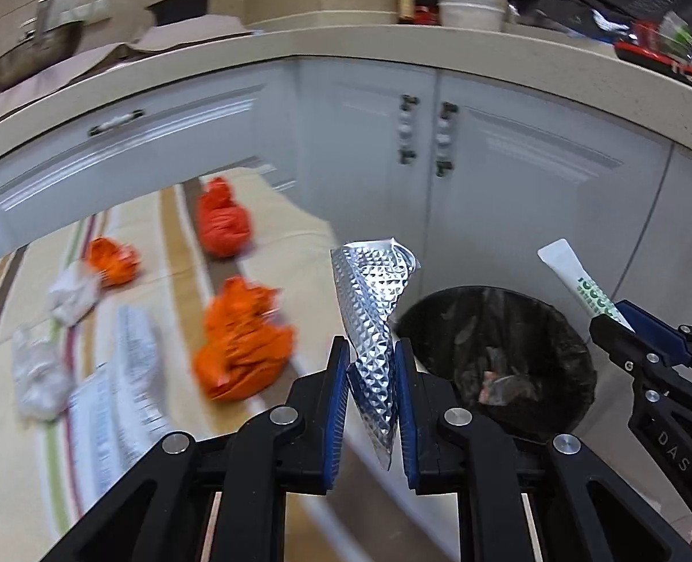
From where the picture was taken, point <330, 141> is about 73 centimeters away.
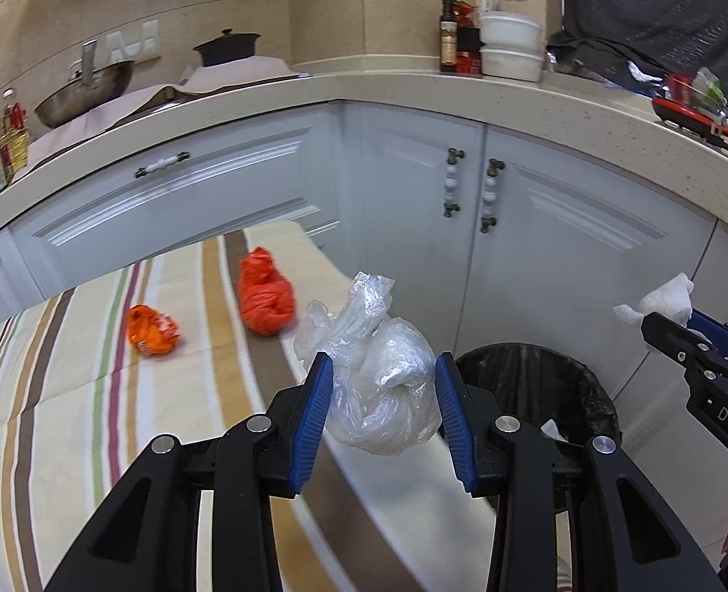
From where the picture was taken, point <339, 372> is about 12 centimeters away.
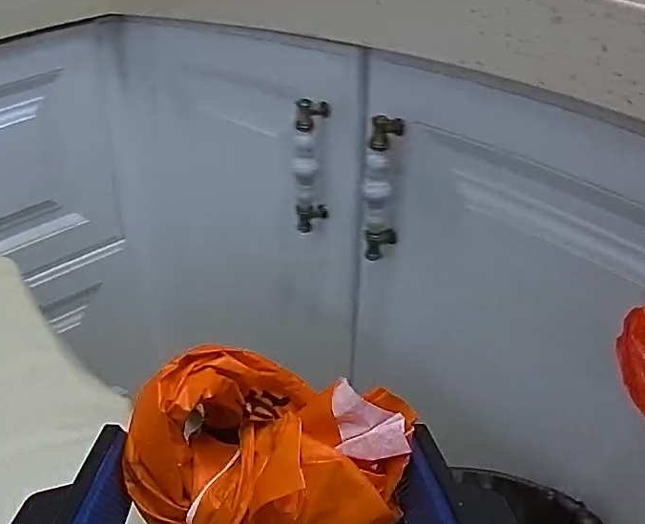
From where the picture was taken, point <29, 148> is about 65 centimeters away.
